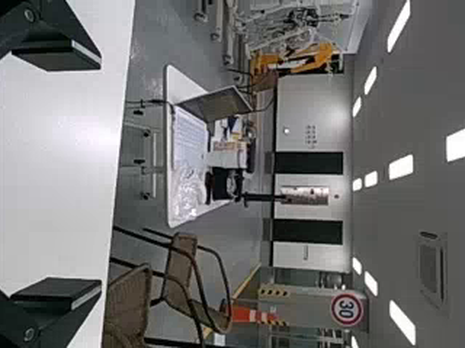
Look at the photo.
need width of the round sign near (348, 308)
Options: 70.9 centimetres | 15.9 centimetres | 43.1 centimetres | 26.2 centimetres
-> 43.1 centimetres
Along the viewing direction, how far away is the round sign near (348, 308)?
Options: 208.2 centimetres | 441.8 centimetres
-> 441.8 centimetres
